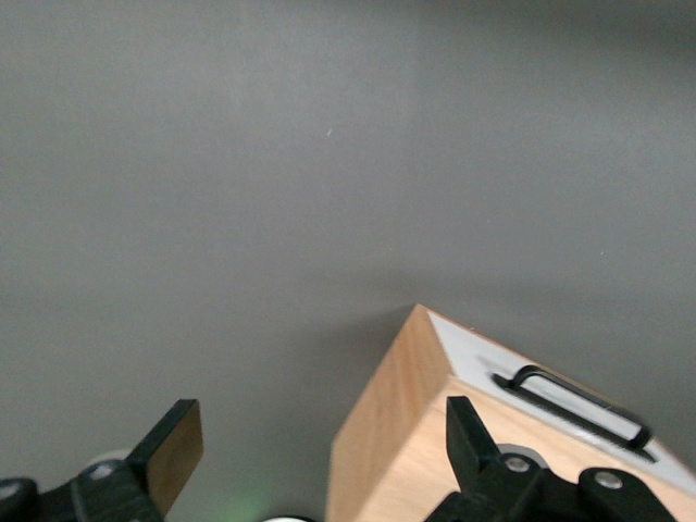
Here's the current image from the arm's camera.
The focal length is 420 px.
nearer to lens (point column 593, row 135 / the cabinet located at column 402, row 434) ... The cabinet located at column 402, row 434.
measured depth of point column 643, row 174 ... 0.54 meters.
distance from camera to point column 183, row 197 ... 0.55 meters.
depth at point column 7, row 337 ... 0.60 meters.
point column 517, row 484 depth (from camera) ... 0.10 meters.
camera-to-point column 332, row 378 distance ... 0.61 meters.
